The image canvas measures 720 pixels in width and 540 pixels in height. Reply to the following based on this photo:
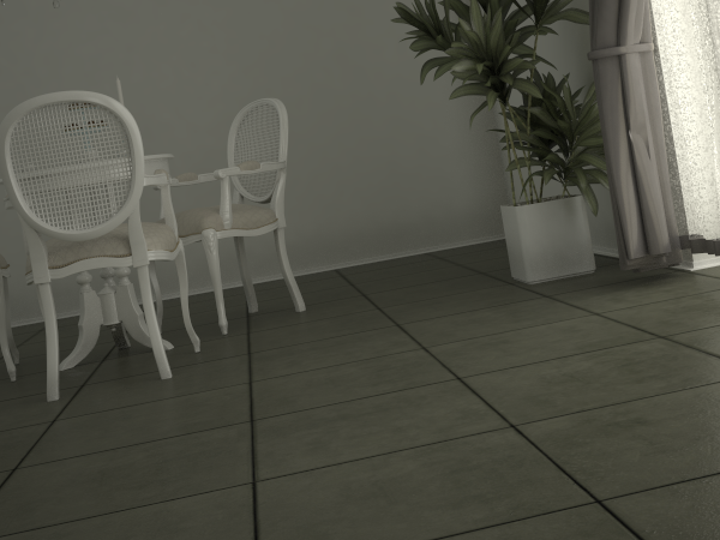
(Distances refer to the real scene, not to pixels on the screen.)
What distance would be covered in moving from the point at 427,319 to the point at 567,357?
1.21 metres

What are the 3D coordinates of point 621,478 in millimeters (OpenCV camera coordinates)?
(474, 377, 1943)

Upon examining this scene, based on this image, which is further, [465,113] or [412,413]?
[465,113]

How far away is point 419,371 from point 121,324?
2.01 metres

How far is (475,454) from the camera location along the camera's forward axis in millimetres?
2266

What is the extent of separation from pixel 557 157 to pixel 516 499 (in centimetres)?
289

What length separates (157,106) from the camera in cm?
696

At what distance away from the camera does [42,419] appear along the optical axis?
11.7 feet

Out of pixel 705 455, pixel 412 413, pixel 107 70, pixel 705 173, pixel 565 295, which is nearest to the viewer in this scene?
pixel 705 455

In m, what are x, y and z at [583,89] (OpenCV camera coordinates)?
(1.13, -0.91, 5.25)

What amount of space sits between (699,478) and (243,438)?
129 cm

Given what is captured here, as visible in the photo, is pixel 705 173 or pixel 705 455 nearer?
pixel 705 455

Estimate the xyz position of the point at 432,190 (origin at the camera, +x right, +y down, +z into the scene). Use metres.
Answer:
(0.49, -0.54, 7.20)

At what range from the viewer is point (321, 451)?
2521 mm

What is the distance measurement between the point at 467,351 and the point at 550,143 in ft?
6.34

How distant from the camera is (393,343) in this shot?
12.5 feet

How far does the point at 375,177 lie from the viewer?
23.5ft

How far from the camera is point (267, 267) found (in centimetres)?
712

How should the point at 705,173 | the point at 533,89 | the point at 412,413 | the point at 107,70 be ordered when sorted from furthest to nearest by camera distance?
the point at 107,70
the point at 533,89
the point at 705,173
the point at 412,413

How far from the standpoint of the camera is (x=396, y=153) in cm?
716

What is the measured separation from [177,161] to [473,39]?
9.89ft

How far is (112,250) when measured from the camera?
3.91 metres
